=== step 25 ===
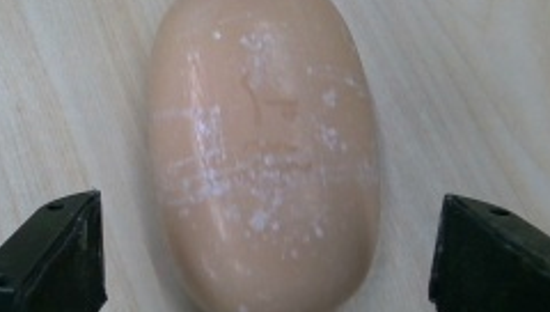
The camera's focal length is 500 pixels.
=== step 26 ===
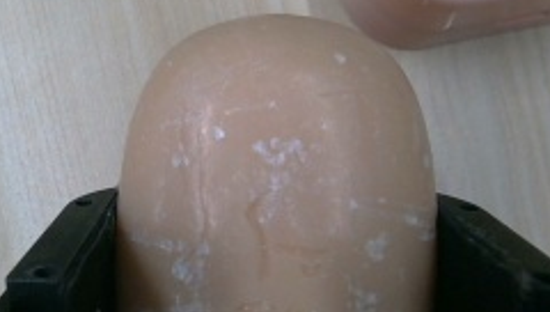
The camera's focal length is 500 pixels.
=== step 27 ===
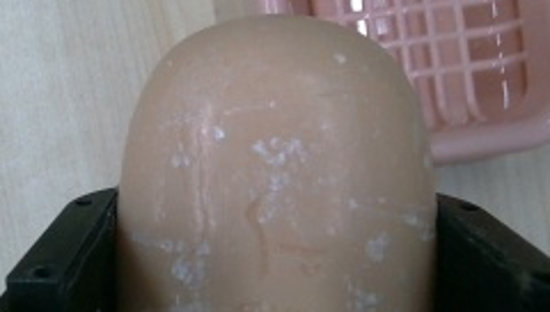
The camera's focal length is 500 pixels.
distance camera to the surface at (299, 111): 7.0cm
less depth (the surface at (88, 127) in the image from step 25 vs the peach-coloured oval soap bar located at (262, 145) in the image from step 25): the peach-coloured oval soap bar located at (262, 145) in the image from step 25
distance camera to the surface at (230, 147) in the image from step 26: 6.8cm
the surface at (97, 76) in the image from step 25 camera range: 14.3cm
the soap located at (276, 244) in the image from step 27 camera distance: 6.6cm
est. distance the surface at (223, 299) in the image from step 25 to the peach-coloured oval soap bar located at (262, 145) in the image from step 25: 3.8cm
